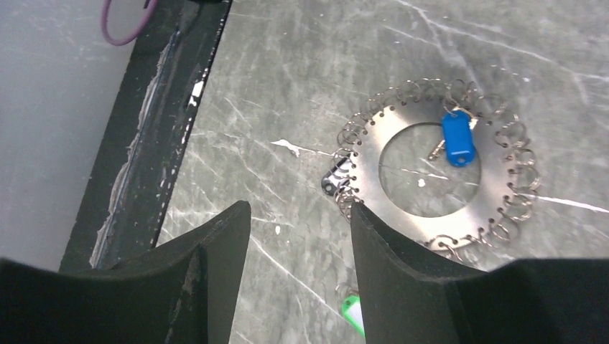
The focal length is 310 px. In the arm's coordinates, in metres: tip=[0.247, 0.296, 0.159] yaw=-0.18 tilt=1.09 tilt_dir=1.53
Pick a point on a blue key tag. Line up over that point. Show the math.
Blue key tag: pixel (455, 121)
Going straight down, the gripper lands at: (346, 221)
Gap right in the picture: about 0.099 m
Gap up in the picture: about 0.085 m
Picture right, in the arm's axes = (cos(yaw), sin(yaw)) = (cos(-0.18), sin(-0.18)) = (0.984, -0.179)
Picture up, in the arm's axes = (-sin(yaw), cos(yaw)) = (0.179, 0.984)
Move = gap right * picture right + gap up * picture up = 0.099 * (0.984, -0.179) + 0.085 * (0.179, 0.984) = (0.113, 0.066) m
New position = tip + move = (0.247, 0.296) + (0.113, 0.066) = (0.360, 0.362) m
Distance to move = sqrt(0.113^2 + 0.066^2) = 0.131 m
Lined up before the move (within 0.02 m)? 0.131 >= 0.02, so no
